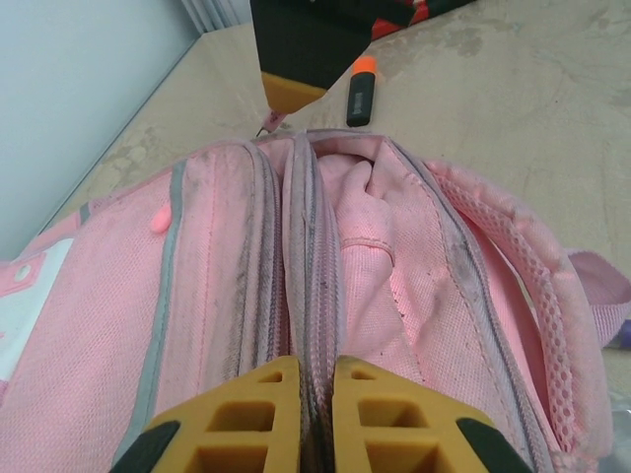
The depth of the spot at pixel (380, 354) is 11.3 centimetres.
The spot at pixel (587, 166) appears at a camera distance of 27.7 centimetres.
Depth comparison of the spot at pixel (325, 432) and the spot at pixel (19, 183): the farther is the spot at pixel (19, 183).
